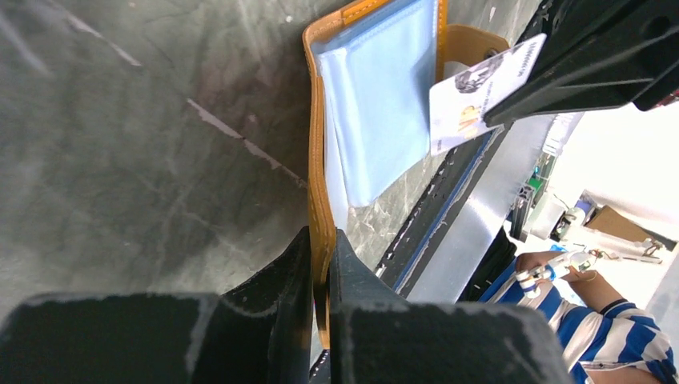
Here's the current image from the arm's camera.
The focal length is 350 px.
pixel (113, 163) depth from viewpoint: 96 millimeters.
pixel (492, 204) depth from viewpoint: 565 millimeters.
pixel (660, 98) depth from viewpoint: 181 millimeters.
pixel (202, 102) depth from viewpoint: 108 millimeters.
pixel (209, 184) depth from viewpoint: 124 millimeters.
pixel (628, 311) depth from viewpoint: 1000 millimeters.
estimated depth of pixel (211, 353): 34 millimeters.
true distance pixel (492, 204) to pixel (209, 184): 533 millimeters.
